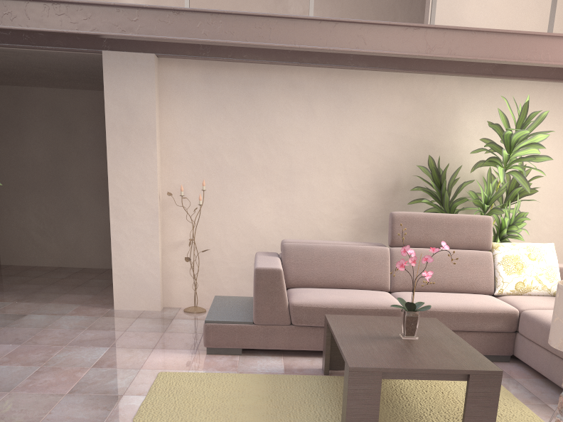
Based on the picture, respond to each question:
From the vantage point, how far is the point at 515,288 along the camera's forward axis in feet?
15.5

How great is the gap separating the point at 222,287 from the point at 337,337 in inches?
104

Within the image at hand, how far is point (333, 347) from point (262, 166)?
7.42 ft

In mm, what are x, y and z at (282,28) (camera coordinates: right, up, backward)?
(16, 1234, -5071)

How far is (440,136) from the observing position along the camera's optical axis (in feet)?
19.1

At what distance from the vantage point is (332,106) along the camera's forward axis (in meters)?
5.80

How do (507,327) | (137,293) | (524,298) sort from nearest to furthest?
(507,327) < (524,298) < (137,293)

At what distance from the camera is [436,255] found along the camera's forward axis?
485 cm

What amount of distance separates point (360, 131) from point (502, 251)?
165 centimetres

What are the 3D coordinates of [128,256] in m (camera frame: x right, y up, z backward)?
(-1.30, -0.39, -5.62)

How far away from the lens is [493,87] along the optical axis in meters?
5.83

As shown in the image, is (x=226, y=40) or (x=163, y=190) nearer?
(x=226, y=40)

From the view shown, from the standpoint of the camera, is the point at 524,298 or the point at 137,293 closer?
the point at 524,298

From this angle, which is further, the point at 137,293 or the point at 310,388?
the point at 137,293

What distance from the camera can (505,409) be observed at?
326 cm

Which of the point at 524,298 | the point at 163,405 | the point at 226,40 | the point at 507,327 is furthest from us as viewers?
the point at 226,40

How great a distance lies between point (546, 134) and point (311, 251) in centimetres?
212

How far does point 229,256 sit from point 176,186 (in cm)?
73

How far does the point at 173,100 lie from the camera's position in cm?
577

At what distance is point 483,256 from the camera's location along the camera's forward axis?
4872 millimetres

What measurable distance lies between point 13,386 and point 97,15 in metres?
2.74

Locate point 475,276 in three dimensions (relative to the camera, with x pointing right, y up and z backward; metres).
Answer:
(1.44, -0.46, -4.79)

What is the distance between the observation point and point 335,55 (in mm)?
5773
